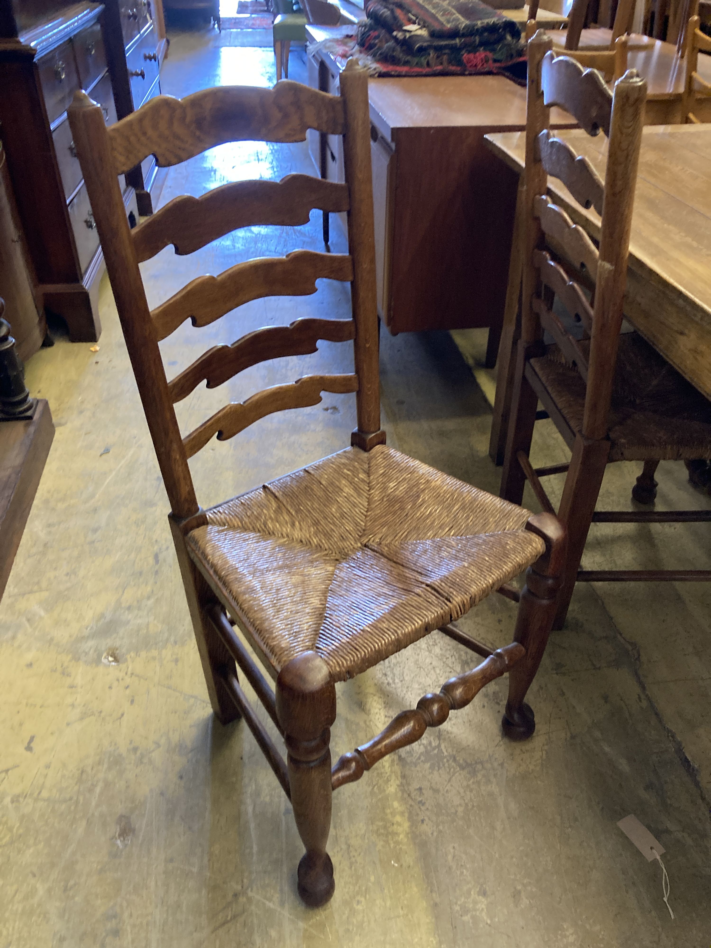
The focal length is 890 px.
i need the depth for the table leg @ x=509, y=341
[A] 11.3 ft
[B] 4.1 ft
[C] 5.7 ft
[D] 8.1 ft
[C]

